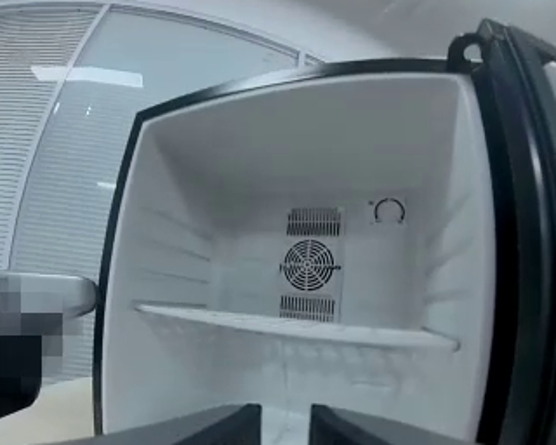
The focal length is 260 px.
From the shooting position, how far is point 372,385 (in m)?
0.325

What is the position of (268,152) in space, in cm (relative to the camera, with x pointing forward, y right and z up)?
(36.7, -1.3, 9.7)

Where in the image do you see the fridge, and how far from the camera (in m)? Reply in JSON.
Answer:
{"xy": [308, 186], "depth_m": 0.438}

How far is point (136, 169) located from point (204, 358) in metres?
0.330

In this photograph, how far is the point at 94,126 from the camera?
99.6cm

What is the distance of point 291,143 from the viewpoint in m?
0.344

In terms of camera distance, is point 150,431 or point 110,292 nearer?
point 150,431

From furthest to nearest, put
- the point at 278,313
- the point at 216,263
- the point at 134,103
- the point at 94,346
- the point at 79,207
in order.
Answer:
the point at 134,103 > the point at 79,207 > the point at 216,263 > the point at 278,313 > the point at 94,346

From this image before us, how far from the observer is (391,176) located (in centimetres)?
36.0

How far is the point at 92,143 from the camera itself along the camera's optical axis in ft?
3.210

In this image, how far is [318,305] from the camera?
39.0cm

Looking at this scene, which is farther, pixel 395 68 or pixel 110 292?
pixel 110 292

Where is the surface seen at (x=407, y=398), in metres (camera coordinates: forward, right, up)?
(0.289, 0.184, -0.241)

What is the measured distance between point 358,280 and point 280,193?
204 mm

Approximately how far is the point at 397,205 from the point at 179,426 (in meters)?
0.410

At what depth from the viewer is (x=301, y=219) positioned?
0.448 metres

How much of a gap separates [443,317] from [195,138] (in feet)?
1.211

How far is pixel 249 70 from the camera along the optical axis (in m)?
1.344
